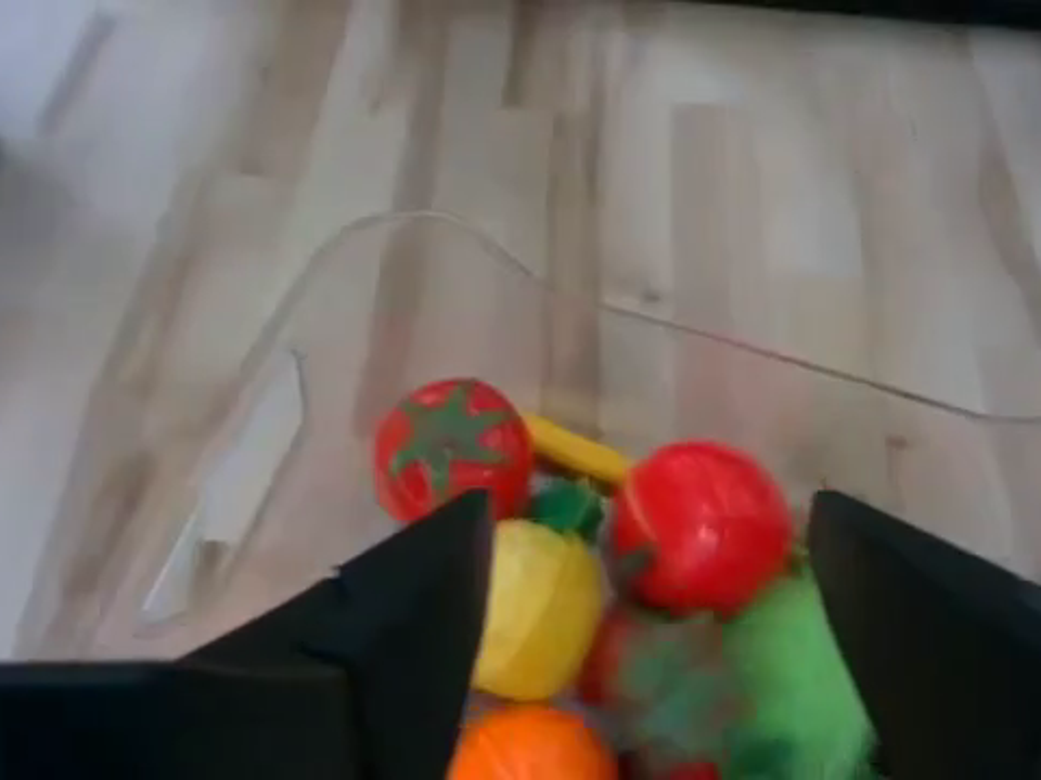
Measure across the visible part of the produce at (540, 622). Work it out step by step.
True size ≈ 5.1 cm
Edge pixels: (529, 700), (555, 530)
Apparent size = √((555 − 529)² + (700 − 530)²) = 172 px
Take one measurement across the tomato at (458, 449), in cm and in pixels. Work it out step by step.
True size ≈ 5.2 cm
Edge pixels: (373, 451), (529, 448)
Apparent size = √((529 − 373)² + (451 − 448)²) = 156 px
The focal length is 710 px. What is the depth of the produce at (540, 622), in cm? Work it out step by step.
Depth = focal length × true size / apparent size = 710 × 5.1 / 172 = 21.1 cm
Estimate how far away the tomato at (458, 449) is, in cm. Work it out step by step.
Depth = focal length × true size / apparent size = 710 × 5.2 / 156 = 23.7 cm
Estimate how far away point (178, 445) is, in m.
0.273
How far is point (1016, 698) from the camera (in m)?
0.063
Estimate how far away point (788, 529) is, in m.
0.230
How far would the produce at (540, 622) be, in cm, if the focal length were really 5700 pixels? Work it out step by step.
Depth = focal length × true size / apparent size = 5700 × 5.1 / 172 = 169.0 cm
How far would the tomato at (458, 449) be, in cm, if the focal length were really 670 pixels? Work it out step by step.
Depth = focal length × true size / apparent size = 670 × 5.2 / 156 = 22.3 cm
